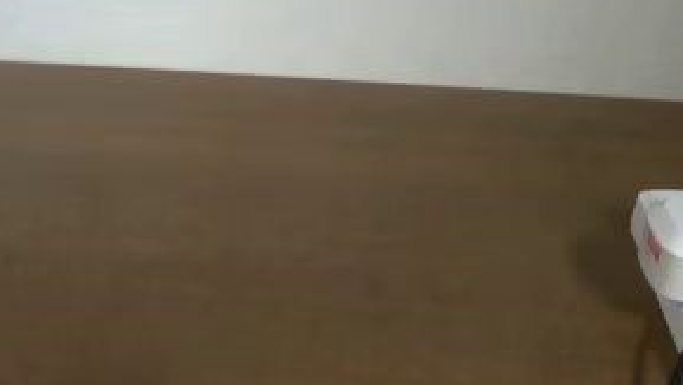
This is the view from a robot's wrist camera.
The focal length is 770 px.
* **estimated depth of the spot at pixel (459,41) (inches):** 23.8
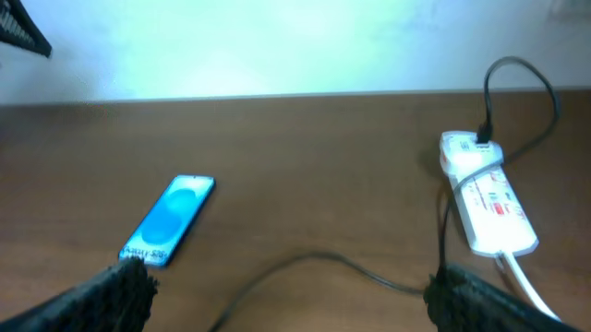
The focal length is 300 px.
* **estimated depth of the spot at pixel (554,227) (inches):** 14.0
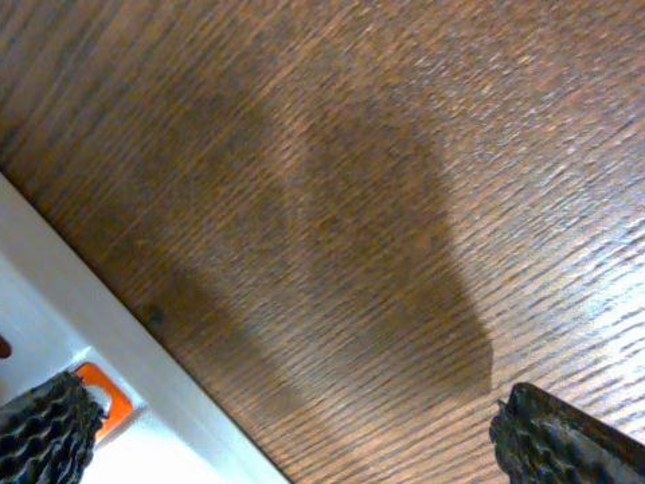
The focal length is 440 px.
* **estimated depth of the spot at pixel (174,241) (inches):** 4.3
